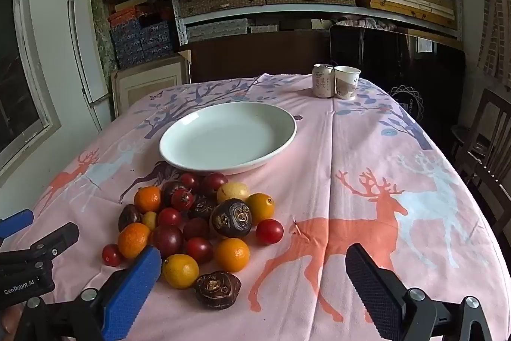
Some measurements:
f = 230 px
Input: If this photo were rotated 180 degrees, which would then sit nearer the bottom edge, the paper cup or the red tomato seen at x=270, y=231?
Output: the paper cup
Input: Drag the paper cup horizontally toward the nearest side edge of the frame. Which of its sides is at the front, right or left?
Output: right
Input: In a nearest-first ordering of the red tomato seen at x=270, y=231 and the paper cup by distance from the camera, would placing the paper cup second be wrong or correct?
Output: correct
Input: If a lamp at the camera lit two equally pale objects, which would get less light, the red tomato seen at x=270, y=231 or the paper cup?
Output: the paper cup
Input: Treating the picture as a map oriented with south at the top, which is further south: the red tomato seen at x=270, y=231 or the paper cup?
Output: the paper cup
